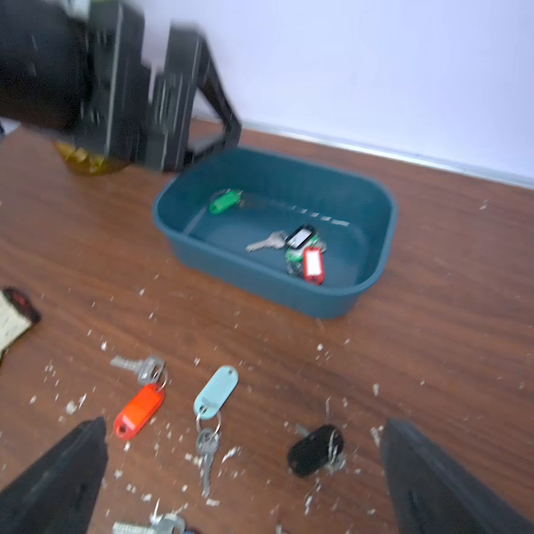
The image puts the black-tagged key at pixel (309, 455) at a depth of 0.24 m.
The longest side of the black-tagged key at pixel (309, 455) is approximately 0.05 m.
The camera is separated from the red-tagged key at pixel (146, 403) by 0.27 m.
